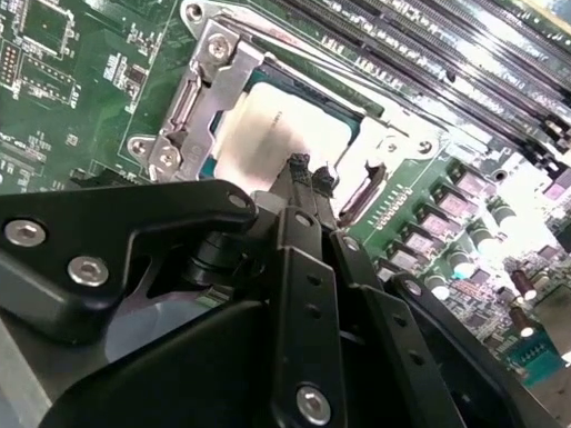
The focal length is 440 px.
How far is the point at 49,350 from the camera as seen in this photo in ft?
0.218

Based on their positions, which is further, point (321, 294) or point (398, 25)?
point (398, 25)

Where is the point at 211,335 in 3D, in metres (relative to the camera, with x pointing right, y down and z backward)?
(-0.013, 0.021, -0.075)

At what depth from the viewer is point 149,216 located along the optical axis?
0.089 metres

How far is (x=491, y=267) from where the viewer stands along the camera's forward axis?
0.630ft

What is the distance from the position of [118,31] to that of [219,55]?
1.48 inches

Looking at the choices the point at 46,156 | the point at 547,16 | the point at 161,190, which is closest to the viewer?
the point at 161,190

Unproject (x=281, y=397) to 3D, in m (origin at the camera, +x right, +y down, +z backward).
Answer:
(-0.001, 0.026, -0.061)

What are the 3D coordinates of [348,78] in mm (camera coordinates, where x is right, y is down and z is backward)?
(21, -46, -152)

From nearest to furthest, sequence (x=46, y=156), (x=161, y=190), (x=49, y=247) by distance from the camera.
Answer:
(x=49, y=247) < (x=161, y=190) < (x=46, y=156)

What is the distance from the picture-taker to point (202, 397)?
63 mm

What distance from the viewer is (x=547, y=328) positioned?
0.190 metres

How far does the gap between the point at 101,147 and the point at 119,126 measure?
13mm

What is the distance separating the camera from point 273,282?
90 mm

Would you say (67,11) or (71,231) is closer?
(71,231)

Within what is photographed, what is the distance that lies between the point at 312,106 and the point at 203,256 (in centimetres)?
7.2

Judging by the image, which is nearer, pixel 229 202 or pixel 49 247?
pixel 49 247

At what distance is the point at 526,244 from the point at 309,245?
120 millimetres

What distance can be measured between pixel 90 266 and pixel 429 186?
0.449 feet

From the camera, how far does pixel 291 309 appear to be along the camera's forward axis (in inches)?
3.10

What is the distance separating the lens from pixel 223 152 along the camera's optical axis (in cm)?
16.4

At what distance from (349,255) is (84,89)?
0.383ft

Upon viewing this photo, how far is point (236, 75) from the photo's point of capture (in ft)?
0.488
